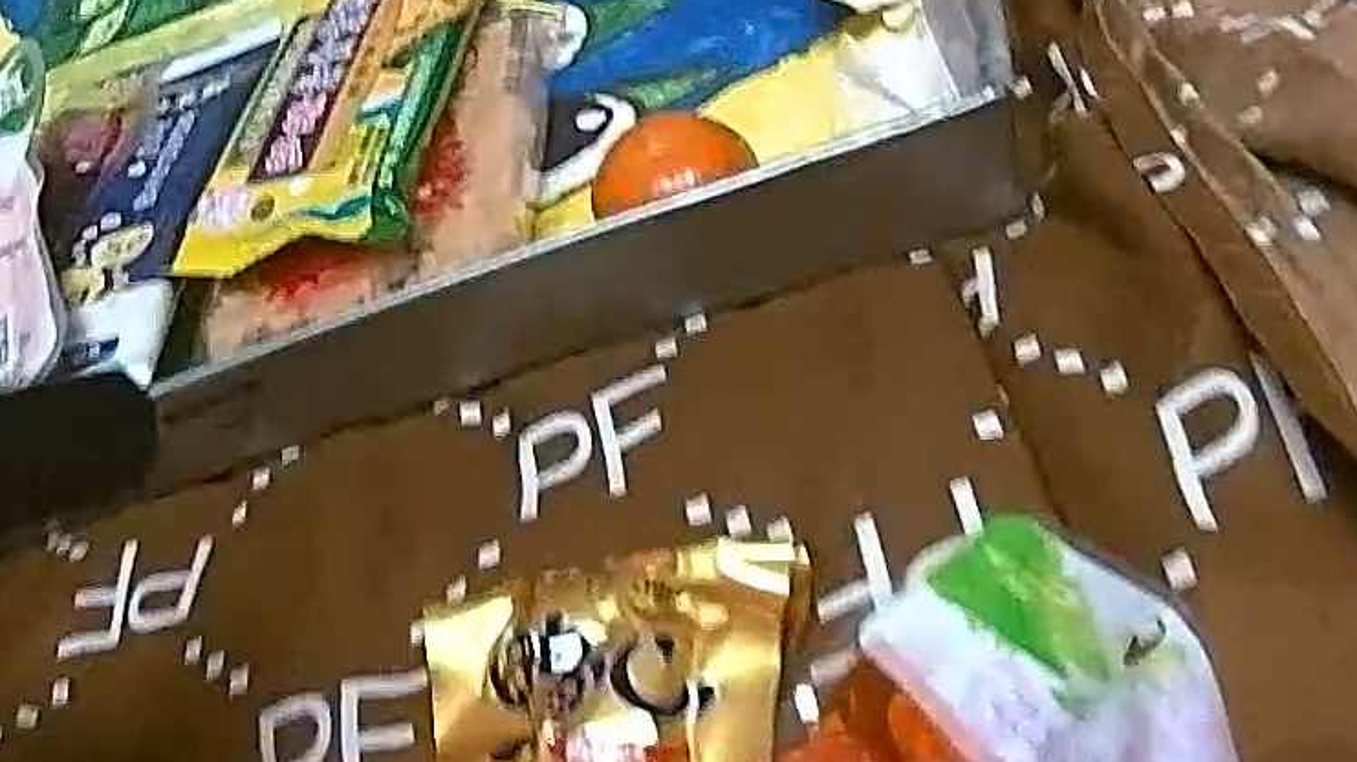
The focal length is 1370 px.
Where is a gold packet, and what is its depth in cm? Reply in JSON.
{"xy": [610, 702], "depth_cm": 20.0}
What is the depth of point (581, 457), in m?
0.25
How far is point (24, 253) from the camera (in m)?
0.27
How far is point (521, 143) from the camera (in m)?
0.27
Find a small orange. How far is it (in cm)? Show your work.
Pixel: (662, 156)
Edge pixels: (596, 176), (735, 132)
Size in pixels = sqrt((735 - 596)**2 + (176 - 132)**2) = 146 px
Real size ~ 2.8 cm
Distance from the camera = focal length * real size / size in pixels = 1370 * 2.8 / 146 = 26.3 cm
